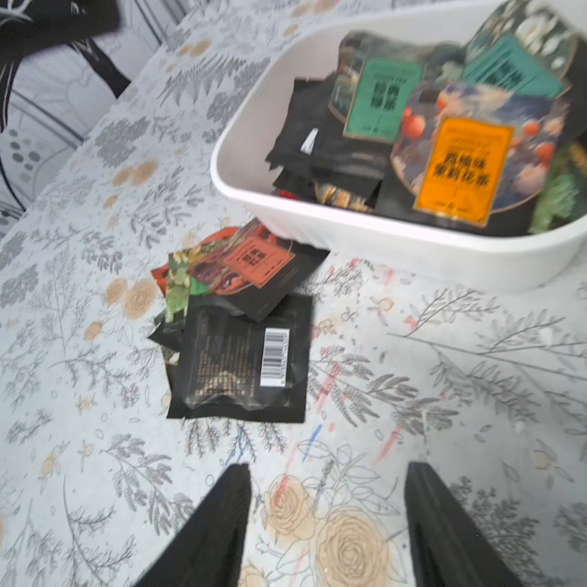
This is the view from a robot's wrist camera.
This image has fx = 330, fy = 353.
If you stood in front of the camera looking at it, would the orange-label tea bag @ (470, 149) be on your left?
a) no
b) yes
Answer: b)
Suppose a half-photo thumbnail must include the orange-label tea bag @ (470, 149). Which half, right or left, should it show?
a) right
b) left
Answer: a)
